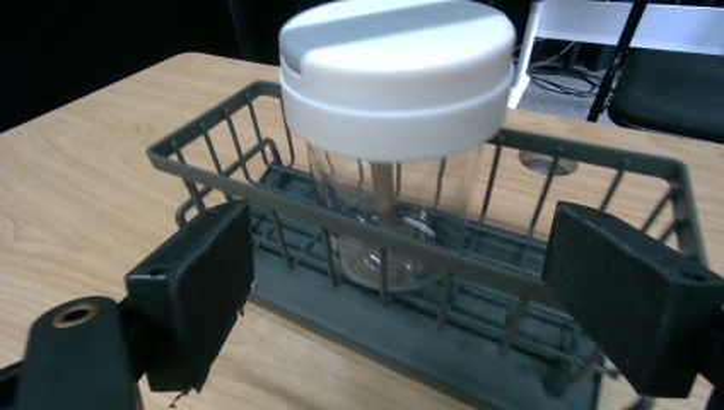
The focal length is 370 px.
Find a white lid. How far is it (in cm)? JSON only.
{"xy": [398, 64], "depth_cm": 10.2}
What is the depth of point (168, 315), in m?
0.063
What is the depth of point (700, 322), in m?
0.061
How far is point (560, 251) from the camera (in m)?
0.089
